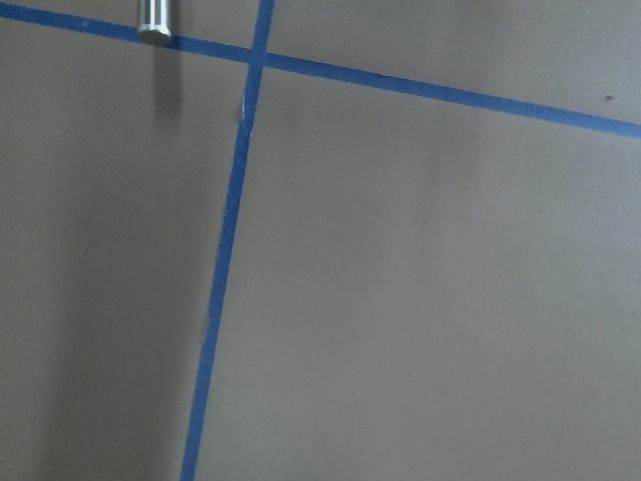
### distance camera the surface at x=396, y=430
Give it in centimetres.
The estimated depth of the surface at x=396, y=430 from the camera is 34.0 centimetres.

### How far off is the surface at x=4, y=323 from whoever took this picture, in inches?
The surface at x=4, y=323 appears at a camera distance of 12.4 inches.

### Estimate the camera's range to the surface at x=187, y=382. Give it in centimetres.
The distance from the camera to the surface at x=187, y=382 is 32.7 centimetres.

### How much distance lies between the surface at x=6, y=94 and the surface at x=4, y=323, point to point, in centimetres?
The real-world distance between the surface at x=6, y=94 and the surface at x=4, y=323 is approximately 15.5 centimetres.

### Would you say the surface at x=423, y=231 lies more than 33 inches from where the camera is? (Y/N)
N

